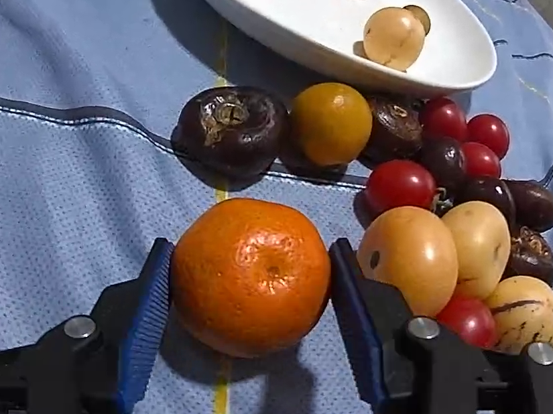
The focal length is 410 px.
Q: How wide is the big round orange mandarin at 250,267 from the gripper's point of view? Reply in plain English.
A: The width across the big round orange mandarin at 250,267 works out to 0.042 metres.
Q: Find the distance between the big round orange mandarin at 250,267 and the long white oval dish at 295,10. Reply in plain English.
A: Measured point to point, the big round orange mandarin at 250,267 and the long white oval dish at 295,10 are 0.209 metres apart.
Q: the big round orange mandarin at 250,267 vs the long white oval dish at 295,10, which is further away
Reply in plain English.
A: Of the big round orange mandarin at 250,267 and the long white oval dish at 295,10, the one with the larger depth is the long white oval dish.
